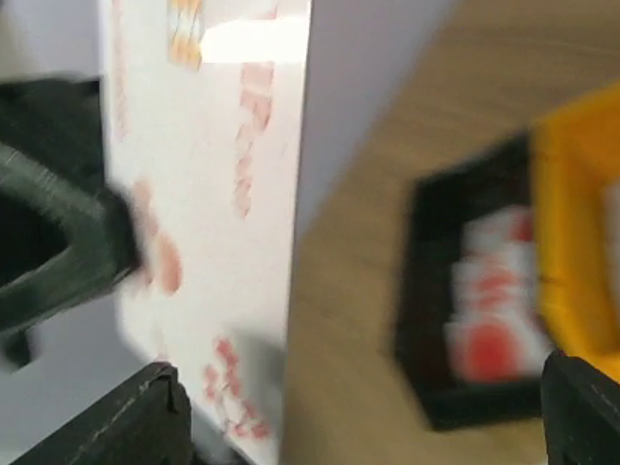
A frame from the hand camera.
the spot at pixel (467,49) depth = 64.1 centimetres
camera-to-spot at pixel (55,199) distance = 12.3 centimetres
range to the spot at pixel (147,416) = 8.5 centimetres
d_depth(the spot at pixel (383,303), the spot at pixel (88,109)) = 39.3 centimetres
the spot at pixel (32,262) distance to camera = 16.8 centimetres
3D distance between the spot at pixel (147,416) and the spot at pixel (383,303) = 47.6 centimetres
